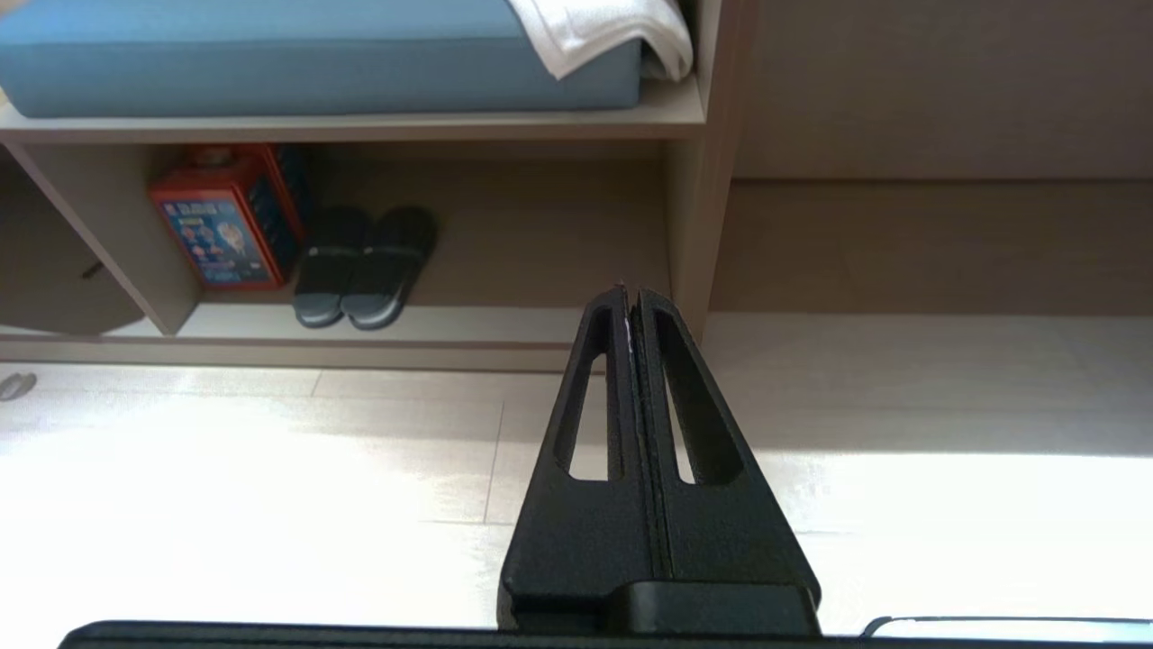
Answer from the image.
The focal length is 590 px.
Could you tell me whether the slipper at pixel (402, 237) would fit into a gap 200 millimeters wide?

yes

